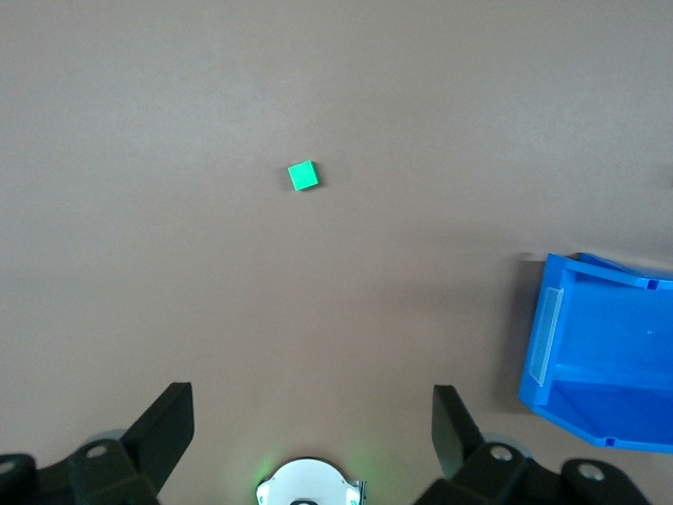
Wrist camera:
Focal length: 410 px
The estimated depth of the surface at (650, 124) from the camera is 589 millimetres.
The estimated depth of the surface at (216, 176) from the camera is 617 millimetres.
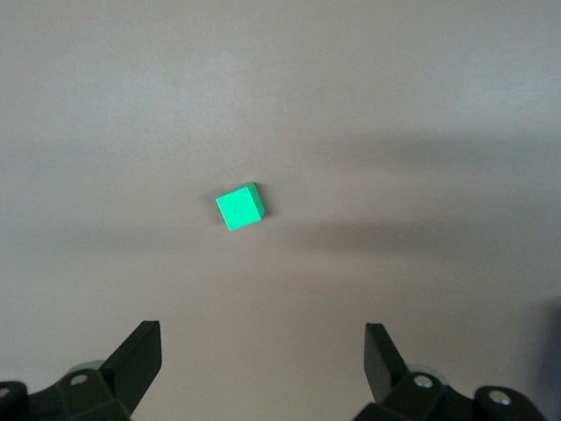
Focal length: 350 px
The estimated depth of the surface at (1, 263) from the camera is 397 millimetres.
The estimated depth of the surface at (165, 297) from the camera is 390 millimetres.
